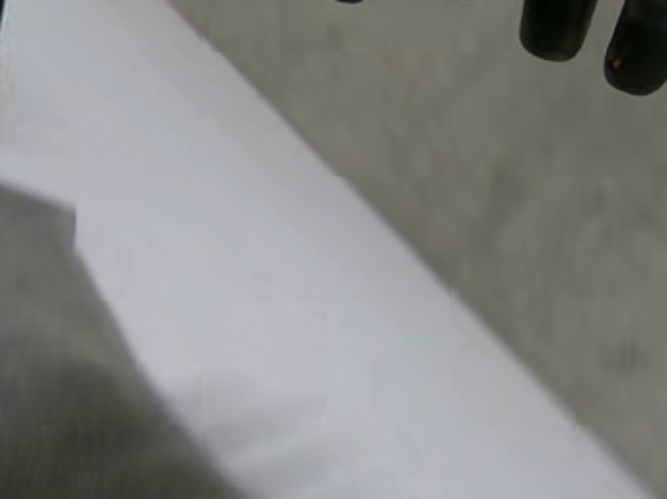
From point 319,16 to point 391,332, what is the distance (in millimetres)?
383

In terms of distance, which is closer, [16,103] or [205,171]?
[16,103]

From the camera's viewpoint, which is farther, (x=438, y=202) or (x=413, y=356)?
(x=438, y=202)

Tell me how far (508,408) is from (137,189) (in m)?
0.33

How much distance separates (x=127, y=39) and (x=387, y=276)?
12.11 inches

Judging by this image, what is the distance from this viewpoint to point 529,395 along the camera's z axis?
0.65 meters

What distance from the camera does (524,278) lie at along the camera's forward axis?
27.38 inches

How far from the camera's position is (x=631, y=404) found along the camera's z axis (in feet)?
2.15

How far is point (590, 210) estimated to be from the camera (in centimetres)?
66.8

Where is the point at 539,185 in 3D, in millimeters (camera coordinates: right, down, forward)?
(184, -57, 688)

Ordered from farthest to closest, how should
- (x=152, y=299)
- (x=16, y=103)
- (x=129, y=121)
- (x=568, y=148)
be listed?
(x=568, y=148) → (x=129, y=121) → (x=16, y=103) → (x=152, y=299)

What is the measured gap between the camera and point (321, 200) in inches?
26.81

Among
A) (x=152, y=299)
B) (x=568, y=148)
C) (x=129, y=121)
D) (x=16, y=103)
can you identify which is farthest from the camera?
(x=568, y=148)

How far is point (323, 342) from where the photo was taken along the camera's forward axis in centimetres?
47.3

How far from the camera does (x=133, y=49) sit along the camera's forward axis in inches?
25.98

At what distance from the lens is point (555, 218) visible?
682 millimetres

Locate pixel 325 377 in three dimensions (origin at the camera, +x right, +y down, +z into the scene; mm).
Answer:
(-5, 74, 440)

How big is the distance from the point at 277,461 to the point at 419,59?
0.49m

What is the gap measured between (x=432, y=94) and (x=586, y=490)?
378mm

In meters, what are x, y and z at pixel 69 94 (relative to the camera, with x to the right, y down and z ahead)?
(-0.175, -0.103, 0.506)

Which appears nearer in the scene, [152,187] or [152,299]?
[152,299]

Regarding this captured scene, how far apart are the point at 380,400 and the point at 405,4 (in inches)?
17.17

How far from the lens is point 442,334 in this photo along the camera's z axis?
24.42 inches
